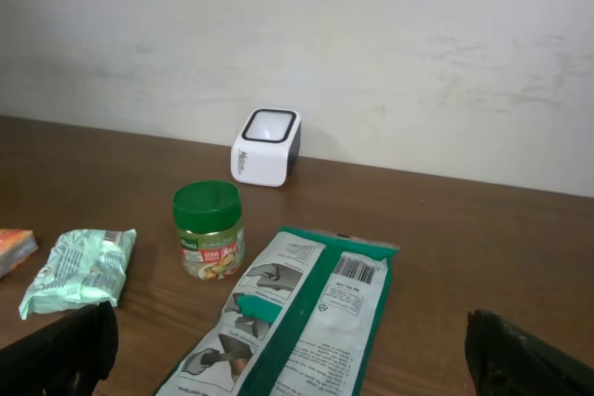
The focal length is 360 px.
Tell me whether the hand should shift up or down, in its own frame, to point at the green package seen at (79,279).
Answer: down
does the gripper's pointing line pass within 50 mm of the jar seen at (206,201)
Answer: No.
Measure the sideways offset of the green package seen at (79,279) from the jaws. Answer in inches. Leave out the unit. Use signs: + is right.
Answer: -7.2
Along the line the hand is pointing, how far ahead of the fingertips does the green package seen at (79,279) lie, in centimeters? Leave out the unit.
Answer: 18.4
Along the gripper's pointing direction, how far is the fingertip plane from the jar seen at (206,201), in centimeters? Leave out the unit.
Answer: 23.4
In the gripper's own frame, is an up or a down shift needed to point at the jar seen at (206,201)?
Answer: down
